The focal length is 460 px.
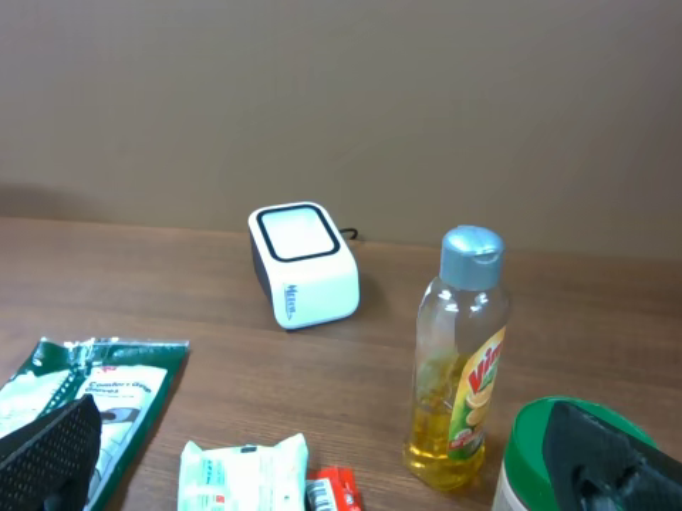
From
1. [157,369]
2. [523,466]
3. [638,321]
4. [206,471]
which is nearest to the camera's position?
[523,466]

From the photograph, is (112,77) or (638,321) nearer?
(638,321)

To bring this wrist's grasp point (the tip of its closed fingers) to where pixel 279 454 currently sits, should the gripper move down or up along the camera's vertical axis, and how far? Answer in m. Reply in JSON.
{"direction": "down", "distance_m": 0.089}

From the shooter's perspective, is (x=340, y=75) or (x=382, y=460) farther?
(x=340, y=75)

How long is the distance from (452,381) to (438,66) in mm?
398

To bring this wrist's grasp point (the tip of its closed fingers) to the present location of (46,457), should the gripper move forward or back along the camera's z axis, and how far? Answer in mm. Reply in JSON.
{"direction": "back", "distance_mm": 20}

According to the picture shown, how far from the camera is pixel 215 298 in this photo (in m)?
0.500

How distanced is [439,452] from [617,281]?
375 millimetres

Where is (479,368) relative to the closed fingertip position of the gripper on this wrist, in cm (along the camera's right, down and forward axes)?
(7.9, 2.6, 15.7)

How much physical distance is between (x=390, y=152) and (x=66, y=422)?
1.772 feet

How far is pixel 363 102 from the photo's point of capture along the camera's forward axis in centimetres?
56.1

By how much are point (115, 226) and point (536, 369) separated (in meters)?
0.607

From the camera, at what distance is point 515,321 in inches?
18.29

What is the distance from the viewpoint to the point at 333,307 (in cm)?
45.4

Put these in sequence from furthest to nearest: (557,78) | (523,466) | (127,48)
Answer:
(127,48)
(557,78)
(523,466)

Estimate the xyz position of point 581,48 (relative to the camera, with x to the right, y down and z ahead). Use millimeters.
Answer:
(256, -221, 498)

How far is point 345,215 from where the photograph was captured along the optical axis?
0.635 meters

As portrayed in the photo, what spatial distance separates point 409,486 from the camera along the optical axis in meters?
0.293

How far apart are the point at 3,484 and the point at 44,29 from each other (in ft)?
2.311

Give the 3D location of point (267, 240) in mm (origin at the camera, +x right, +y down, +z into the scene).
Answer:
(-74, -15, 461)

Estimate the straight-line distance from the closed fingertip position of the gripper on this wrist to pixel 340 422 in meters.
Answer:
0.261

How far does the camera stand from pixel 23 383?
0.368 meters

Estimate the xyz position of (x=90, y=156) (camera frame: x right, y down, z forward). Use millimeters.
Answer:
(-371, -146, 662)

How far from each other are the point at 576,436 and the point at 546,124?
1.725ft

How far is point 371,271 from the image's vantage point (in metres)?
0.557

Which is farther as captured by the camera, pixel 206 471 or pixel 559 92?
pixel 559 92

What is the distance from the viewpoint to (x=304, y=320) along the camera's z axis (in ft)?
1.465
